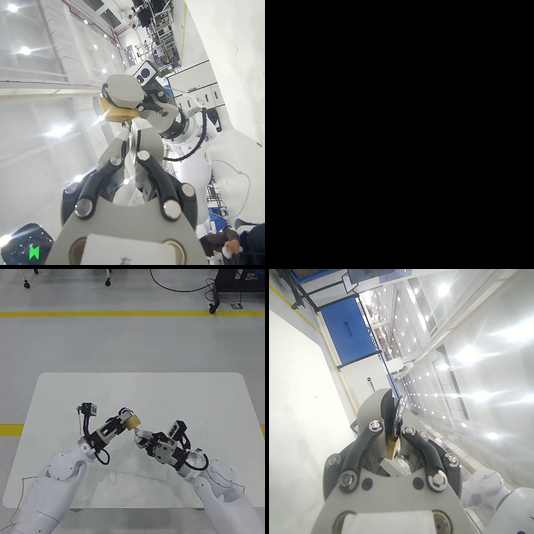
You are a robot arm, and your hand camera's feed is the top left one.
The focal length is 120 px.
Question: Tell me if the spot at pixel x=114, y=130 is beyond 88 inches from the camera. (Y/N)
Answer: Y

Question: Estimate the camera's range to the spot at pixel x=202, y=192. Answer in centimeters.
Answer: 40.0 centimeters

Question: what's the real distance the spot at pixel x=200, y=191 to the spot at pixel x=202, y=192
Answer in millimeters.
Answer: 9 millimeters

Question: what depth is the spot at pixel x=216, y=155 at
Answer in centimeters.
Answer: 382.0 centimeters

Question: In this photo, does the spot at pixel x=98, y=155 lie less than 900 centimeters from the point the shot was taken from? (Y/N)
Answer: Y

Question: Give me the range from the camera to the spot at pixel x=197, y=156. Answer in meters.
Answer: 0.377 meters

